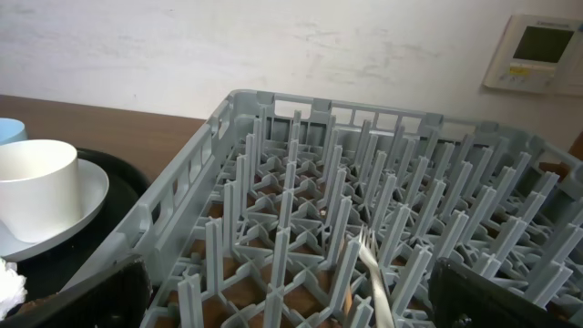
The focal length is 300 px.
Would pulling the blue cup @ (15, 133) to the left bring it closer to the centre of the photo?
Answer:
No
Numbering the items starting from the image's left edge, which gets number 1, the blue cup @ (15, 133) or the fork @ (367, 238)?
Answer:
The blue cup
